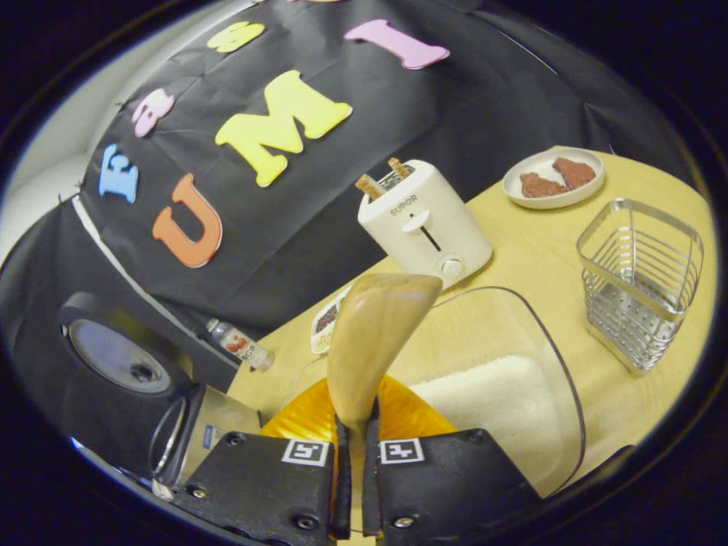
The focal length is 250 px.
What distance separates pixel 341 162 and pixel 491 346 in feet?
1.891

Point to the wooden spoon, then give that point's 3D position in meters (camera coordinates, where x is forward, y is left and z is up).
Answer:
(374,341), at (0.086, -0.004, -0.028)

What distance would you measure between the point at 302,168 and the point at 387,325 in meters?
0.636

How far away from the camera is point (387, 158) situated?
559mm

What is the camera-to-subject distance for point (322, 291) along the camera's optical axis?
747 millimetres

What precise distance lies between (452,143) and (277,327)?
846 millimetres

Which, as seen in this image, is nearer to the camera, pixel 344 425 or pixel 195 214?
pixel 344 425

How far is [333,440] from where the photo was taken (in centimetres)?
7.4

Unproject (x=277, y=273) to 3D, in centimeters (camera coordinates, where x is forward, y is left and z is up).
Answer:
(71.8, 26.7, -0.1)

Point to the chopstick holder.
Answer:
(638, 280)

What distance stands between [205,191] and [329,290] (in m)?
0.539

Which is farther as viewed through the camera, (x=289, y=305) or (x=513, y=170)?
(x=289, y=305)

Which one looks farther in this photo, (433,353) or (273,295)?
(273,295)

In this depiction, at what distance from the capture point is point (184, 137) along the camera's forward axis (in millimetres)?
517

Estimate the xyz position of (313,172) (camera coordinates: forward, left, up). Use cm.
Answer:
(59.6, 13.2, 30.8)

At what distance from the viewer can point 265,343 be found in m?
0.729

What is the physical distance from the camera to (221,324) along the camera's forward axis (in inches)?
19.95

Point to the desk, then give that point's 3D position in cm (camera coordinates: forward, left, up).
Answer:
(530, 250), at (27.9, -23.0, 3.6)

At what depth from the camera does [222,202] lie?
62.7cm

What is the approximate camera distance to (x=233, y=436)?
60mm

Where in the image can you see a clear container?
(545, 365)
